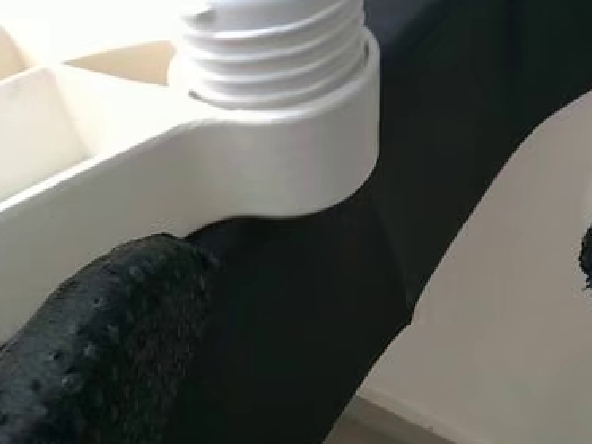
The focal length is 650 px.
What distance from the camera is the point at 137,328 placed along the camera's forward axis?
77 mm

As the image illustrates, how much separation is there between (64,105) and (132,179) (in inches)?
1.49

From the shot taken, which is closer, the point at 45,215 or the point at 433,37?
the point at 45,215

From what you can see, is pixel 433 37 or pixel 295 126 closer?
pixel 295 126

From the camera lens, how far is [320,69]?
15.0 centimetres

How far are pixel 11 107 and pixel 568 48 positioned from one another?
0.890 feet

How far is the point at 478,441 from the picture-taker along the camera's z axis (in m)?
0.78

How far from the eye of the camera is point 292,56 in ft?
0.49

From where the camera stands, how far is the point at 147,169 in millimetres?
159

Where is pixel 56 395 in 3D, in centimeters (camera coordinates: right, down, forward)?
(-2.2, 1.6, 6.5)

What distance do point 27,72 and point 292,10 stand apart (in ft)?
0.26

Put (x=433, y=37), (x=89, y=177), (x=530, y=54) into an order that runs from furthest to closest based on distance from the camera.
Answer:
1. (x=530, y=54)
2. (x=433, y=37)
3. (x=89, y=177)

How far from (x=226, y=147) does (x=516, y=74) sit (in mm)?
223

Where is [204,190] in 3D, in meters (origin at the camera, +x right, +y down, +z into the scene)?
(-0.024, -0.009, 0.179)

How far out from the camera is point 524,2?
1.038 ft

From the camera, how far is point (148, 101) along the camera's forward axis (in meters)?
0.17

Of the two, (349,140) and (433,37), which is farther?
(433,37)

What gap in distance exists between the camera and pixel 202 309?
10.2 centimetres

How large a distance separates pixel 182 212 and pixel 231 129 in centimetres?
3.0

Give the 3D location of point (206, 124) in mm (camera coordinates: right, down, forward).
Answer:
(-21, -23, 159)

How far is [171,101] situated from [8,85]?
1.78 inches

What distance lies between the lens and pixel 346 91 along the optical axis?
6.15 inches

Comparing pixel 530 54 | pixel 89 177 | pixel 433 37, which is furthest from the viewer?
pixel 530 54
